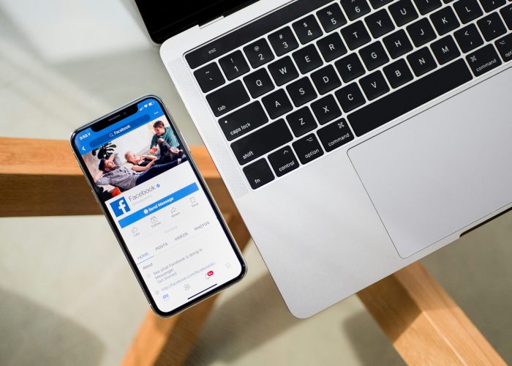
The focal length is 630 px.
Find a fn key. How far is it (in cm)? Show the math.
Position in the image: (258, 173)
Edges: (249, 181), (268, 165)
Apparent size = sqrt((268 - 249)^2 + (181 - 165)^2) = 25 px
True size: about 1.7 cm
Depth = focal length * true size / apparent size = 630 * 1.7 / 25 = 42.8 cm
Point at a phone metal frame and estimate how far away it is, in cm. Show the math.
Position in the image: (118, 233)
Edges: (109, 114), (203, 299)
Apparent size = sqrt((203 - 109)^2 + (299 - 114)^2) = 208 px
True size: about 14.8 cm
Depth = focal length * true size / apparent size = 630 * 14.8 / 208 = 44.8 cm
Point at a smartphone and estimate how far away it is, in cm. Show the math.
Position in the image: (159, 205)
Edges: (110, 113), (205, 297)
Apparent size = sqrt((205 - 110)^2 + (297 - 113)^2) = 207 px
True size: about 14.8 cm
Depth = focal length * true size / apparent size = 630 * 14.8 / 207 = 45.0 cm
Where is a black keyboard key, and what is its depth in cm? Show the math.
Position in the image: (409, 96)
Edges: (352, 126), (468, 69)
Apparent size = sqrt((468 - 352)^2 + (126 - 69)^2) = 129 px
True size: about 9.0 cm
Depth = focal length * true size / apparent size = 630 * 9.0 / 129 = 44.0 cm
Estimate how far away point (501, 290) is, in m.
0.566
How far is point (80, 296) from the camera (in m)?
0.548
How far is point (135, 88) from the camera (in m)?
0.542
